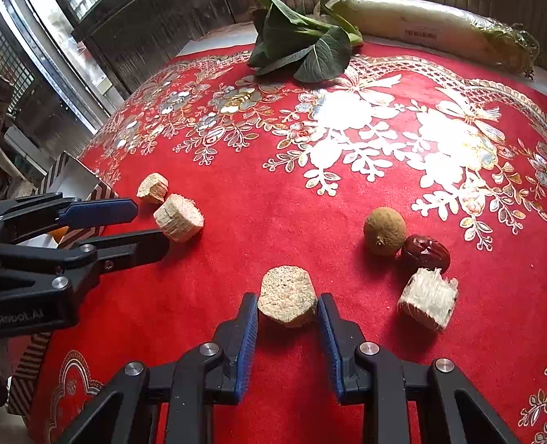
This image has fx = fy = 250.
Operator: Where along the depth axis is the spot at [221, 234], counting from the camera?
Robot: 164 mm.
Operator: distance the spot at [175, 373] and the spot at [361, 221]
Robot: 123 mm.
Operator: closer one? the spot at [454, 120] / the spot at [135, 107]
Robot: The spot at [454, 120].
